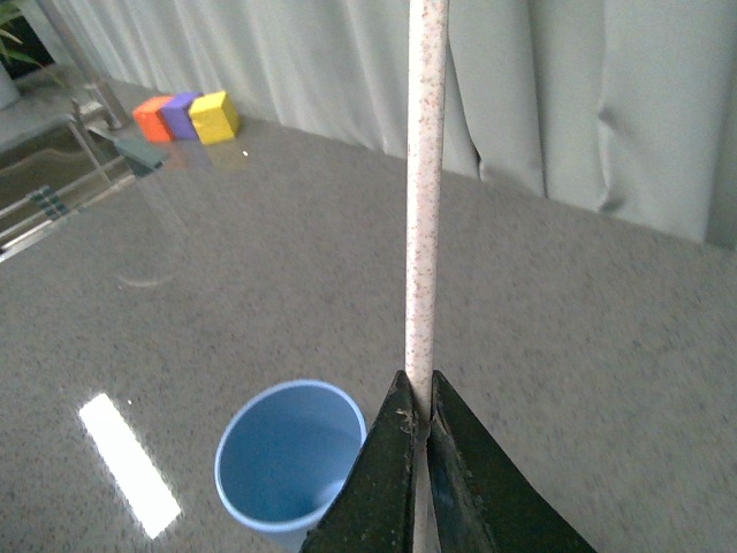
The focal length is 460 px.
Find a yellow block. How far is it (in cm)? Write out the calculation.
Position in the image: (213, 115)
Edge pixels: (204, 96), (225, 140)
Size in pixels = √((225 − 204)² + (140 − 96)²) = 49 px
Real size ≈ 8.5 cm
Distance = focal length × real size ÷ size in pixels = 460 × 8.5 ÷ 49 = 79.8 cm
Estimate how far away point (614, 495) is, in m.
0.270
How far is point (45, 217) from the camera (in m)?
0.822
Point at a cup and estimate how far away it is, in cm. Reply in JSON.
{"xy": [290, 446], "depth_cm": 26.5}
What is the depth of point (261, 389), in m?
0.390
